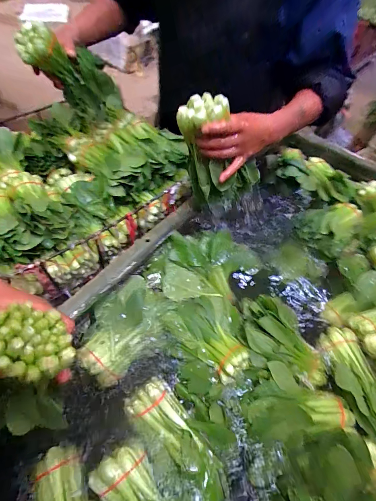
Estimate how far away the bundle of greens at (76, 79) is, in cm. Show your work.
Endpoints: (25, 23), (110, 120)
True size ≈ 33.5 cm
Size in pixels = √((110 − 25)² + (120 − 23)²) = 129 px
Focal length ≈ 280 px
Depth = focal length × true size ÷ size in pixels = 280 × 33.5 ÷ 129 = 72.7 cm
